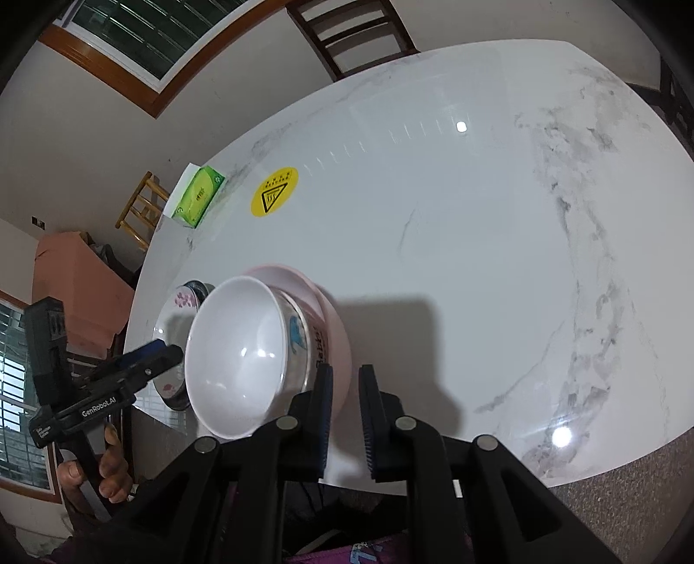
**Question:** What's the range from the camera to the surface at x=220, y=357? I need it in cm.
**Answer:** It's 20.4 cm away.

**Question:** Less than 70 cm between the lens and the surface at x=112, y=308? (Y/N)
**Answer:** N

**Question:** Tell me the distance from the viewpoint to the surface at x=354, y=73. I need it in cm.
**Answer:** That's 75.7 cm.

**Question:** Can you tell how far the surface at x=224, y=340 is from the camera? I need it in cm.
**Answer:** 20.8 cm.

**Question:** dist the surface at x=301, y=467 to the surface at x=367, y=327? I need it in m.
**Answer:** I'd say 0.177 m.

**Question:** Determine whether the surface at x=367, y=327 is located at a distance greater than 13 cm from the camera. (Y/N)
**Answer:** Y

